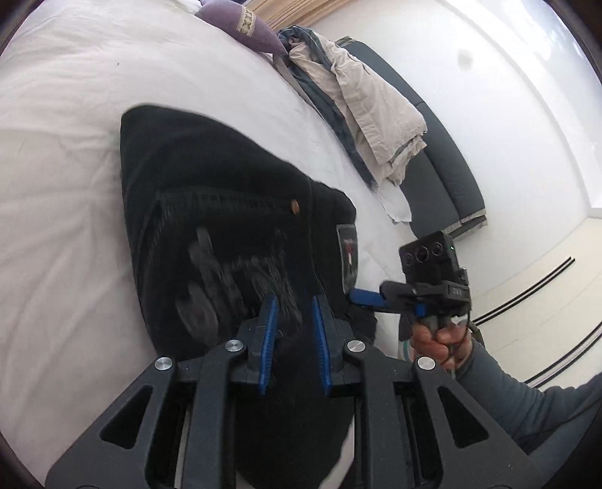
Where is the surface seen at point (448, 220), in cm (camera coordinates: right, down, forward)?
(108.6, -18.0, 138.8)

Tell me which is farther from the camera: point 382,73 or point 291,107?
point 382,73

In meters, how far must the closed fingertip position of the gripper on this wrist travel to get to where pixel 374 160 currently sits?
1.06

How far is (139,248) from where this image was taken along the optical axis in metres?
0.10

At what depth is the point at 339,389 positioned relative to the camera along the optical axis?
68 millimetres

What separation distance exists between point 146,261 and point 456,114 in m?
2.03

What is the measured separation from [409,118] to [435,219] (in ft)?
2.55

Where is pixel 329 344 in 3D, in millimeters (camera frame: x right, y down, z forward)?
(13, 39, 85)

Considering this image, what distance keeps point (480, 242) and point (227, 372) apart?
1.91 meters

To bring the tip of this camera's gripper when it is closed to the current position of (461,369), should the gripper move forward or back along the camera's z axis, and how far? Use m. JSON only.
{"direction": "forward", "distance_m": 0.124}

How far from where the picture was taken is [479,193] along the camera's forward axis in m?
1.24

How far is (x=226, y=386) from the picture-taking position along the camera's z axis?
0.194 ft

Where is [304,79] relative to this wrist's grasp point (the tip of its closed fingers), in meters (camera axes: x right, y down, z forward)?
(0.042, -0.831, 0.775)

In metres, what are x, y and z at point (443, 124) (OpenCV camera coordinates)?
(1.134, -0.929, 1.336)

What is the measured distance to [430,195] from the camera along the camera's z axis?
1.43 m

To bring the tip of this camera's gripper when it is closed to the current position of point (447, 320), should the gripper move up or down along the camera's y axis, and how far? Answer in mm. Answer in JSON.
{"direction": "down", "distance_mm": 71}

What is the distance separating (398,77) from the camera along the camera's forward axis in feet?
4.68

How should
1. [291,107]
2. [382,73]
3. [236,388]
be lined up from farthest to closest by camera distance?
[382,73]
[291,107]
[236,388]

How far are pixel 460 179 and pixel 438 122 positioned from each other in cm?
46.3

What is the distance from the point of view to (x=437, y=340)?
0.25m

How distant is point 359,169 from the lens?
109.7 cm

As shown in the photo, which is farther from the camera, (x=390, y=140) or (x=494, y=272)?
(x=494, y=272)

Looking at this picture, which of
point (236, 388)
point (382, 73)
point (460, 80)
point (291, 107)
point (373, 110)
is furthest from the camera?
point (382, 73)

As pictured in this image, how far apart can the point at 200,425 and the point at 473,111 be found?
2.09 m

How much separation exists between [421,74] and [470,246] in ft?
4.82

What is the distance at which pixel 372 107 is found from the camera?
0.89 m

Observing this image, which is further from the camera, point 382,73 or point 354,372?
point 382,73
